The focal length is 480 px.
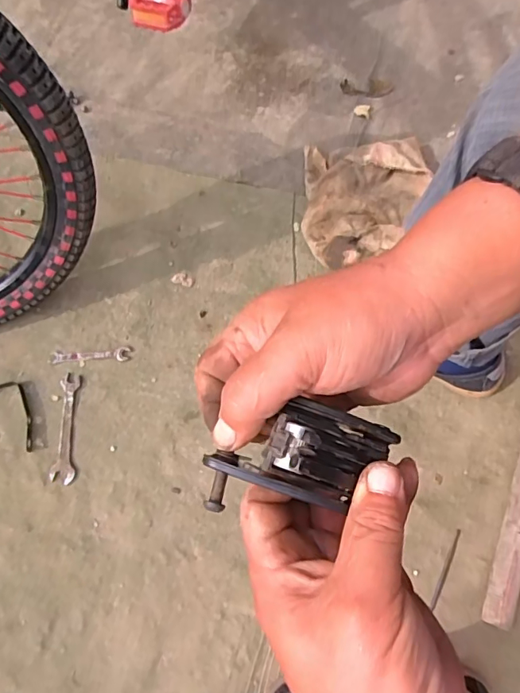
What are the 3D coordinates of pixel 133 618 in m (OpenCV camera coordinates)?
(-0.158, 0.339, 0.599)

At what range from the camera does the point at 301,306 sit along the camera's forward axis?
213mm

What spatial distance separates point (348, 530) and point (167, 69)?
0.89m

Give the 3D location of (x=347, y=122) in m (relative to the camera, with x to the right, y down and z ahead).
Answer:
(0.153, -0.393, 0.844)

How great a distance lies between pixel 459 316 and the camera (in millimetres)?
221

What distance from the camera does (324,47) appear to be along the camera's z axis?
93.4 centimetres

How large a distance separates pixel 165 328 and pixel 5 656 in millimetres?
455

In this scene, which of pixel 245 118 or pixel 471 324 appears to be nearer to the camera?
pixel 471 324

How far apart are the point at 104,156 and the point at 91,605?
2.240 feet

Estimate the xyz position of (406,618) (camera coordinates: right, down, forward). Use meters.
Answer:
(0.056, 0.104, 0.183)

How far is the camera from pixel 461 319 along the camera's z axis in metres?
0.22

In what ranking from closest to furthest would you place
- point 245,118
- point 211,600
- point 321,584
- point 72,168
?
point 321,584, point 72,168, point 211,600, point 245,118

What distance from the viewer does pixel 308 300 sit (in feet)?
0.70

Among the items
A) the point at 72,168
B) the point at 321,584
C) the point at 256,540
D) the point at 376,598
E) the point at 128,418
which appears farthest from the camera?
the point at 128,418

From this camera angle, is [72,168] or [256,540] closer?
[256,540]

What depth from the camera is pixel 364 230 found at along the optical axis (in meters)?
0.72

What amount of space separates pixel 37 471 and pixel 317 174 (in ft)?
2.03

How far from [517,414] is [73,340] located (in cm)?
64.7

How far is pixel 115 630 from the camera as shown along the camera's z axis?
592 mm

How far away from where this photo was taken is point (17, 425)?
0.66 metres

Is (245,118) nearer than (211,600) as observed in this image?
No

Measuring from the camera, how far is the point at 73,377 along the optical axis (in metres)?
0.69

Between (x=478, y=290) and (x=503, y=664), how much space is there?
603mm
